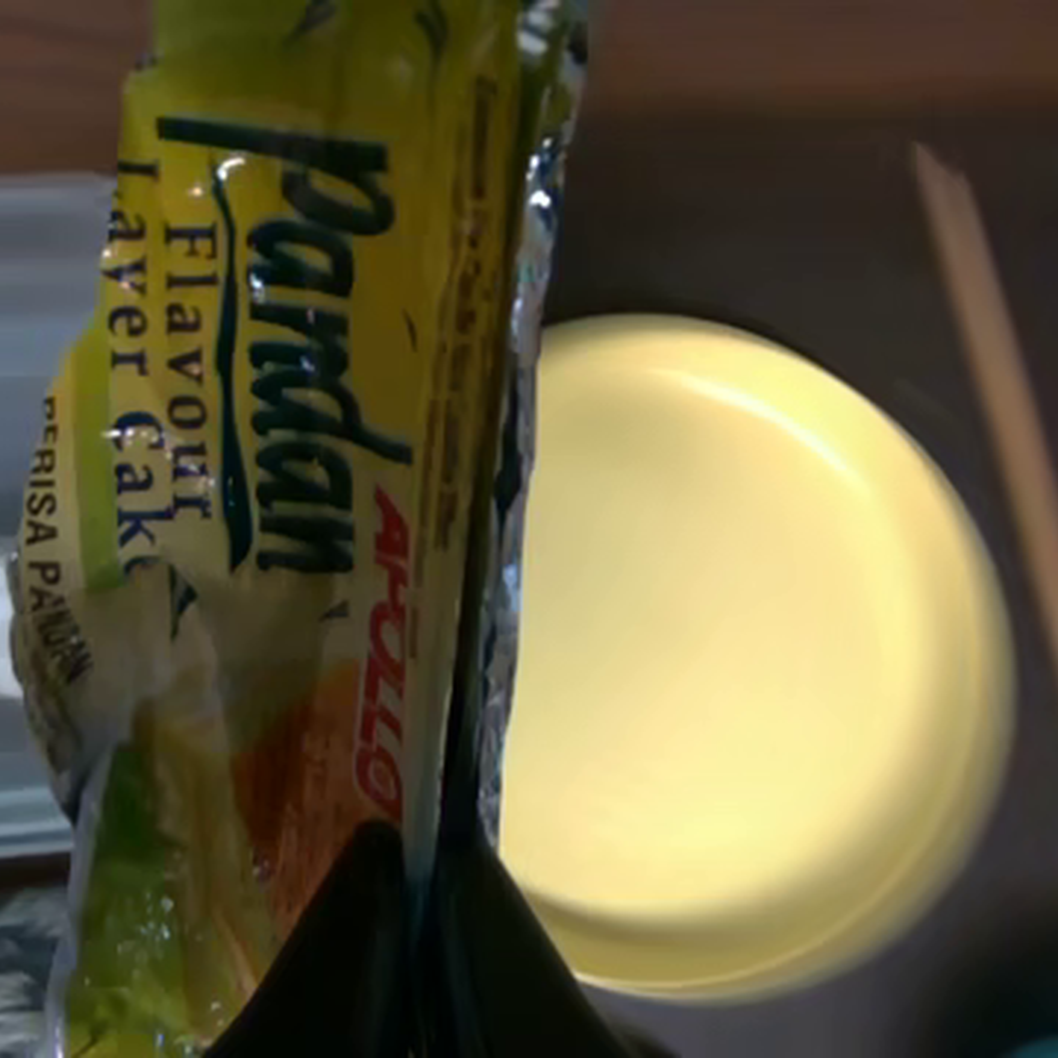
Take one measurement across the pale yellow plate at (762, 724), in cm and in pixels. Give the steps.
Actual size ~ 18.6 cm
Opposite edges: (734, 994), (793, 356)
Size in pixels = sqrt((793 - 734)**2 + (994 - 356)**2) = 641 px
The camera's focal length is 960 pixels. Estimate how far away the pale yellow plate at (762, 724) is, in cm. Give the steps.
Depth = focal length * actual size / size in pixels = 960 * 18.6 / 641 = 27.9 cm
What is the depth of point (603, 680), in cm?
28.3
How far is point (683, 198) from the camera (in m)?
0.303
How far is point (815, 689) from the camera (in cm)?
28.4
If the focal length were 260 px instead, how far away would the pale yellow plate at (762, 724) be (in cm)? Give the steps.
Depth = focal length * actual size / size in pixels = 260 * 18.6 / 641 = 7.5 cm
